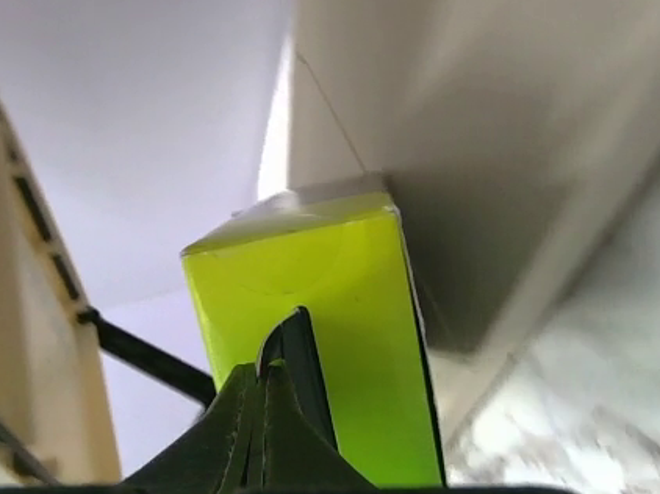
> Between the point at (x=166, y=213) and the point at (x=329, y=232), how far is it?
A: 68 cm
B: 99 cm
A
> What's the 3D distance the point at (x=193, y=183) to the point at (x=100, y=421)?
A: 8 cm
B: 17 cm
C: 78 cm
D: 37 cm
D
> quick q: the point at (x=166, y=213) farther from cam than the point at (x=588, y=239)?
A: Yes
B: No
A
